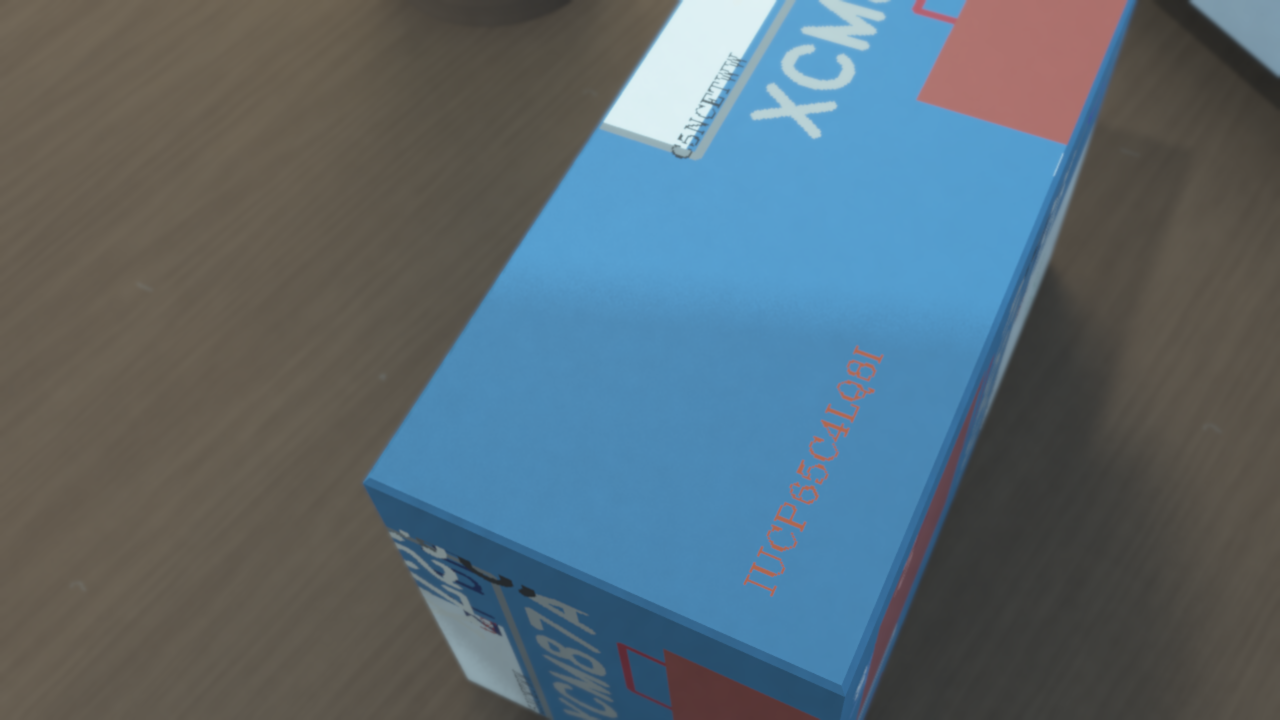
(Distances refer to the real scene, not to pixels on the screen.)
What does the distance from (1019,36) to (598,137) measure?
0.215ft

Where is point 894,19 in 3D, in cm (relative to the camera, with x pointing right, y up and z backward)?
(3.9, 5.2, -20.0)

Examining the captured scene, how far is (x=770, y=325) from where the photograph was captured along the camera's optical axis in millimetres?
171

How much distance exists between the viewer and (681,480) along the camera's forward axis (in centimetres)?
16.0

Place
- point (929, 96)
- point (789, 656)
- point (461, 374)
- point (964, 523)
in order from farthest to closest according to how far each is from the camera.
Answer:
1. point (964, 523)
2. point (929, 96)
3. point (461, 374)
4. point (789, 656)

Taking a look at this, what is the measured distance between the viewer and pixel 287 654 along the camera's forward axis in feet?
0.76

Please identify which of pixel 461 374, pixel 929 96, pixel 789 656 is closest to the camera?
pixel 789 656

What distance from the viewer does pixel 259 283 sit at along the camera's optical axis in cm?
27.8

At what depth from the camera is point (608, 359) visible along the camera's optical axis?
170 millimetres

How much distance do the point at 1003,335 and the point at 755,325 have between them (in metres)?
0.04

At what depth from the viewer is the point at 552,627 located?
0.579 ft

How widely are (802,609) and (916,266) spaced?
5.2 cm

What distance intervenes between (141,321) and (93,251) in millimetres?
24

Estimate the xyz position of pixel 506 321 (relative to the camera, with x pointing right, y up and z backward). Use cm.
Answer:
(-1.8, 0.5, -17.4)

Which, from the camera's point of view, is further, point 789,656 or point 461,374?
point 461,374

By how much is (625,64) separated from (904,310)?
0.504ft

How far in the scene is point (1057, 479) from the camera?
24.1 cm

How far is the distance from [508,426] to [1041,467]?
12.1cm

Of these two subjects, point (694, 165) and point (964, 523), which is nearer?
point (694, 165)

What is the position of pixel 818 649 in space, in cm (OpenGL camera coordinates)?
(2.0, -3.3, -14.7)

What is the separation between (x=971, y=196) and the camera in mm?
180

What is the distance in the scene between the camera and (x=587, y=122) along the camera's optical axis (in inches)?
11.68

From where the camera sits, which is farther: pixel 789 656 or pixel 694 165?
pixel 694 165
